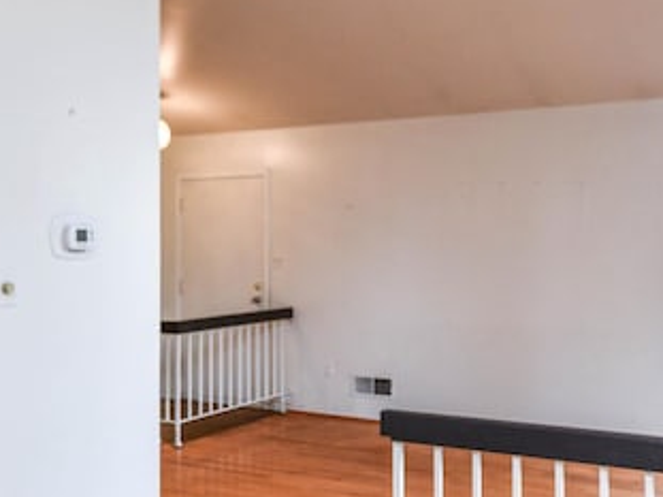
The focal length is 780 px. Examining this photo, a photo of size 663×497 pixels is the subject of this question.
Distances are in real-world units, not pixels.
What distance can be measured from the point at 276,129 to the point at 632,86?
9.90 feet

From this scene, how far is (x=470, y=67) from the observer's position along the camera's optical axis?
539 centimetres

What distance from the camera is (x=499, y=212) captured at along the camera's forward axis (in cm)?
602

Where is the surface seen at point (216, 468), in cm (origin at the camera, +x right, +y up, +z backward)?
(-77, -147, -515)

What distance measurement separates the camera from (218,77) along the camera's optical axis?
19.8 ft

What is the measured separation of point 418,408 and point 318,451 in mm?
1032

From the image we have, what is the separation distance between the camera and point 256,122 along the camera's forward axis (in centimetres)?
691

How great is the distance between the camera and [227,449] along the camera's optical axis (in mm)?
5654

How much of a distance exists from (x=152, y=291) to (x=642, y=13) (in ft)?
10.5

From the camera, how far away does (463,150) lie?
619 cm

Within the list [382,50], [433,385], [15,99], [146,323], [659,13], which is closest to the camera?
[15,99]

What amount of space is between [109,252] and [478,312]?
152 inches

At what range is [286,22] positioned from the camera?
16.6ft

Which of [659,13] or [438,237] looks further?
[438,237]

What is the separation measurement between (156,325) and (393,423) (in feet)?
3.48

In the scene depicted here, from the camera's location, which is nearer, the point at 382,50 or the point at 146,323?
the point at 146,323

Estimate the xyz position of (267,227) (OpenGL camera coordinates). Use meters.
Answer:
(-0.57, 0.18, -7.08)

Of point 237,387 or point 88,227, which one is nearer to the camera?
point 88,227

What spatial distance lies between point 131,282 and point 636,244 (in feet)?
12.8

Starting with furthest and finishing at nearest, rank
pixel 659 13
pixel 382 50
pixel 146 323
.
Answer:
pixel 382 50, pixel 659 13, pixel 146 323

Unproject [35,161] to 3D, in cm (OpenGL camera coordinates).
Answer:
(-93, 27, -250)

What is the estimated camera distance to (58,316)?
8.42 feet

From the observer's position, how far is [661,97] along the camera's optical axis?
17.8ft
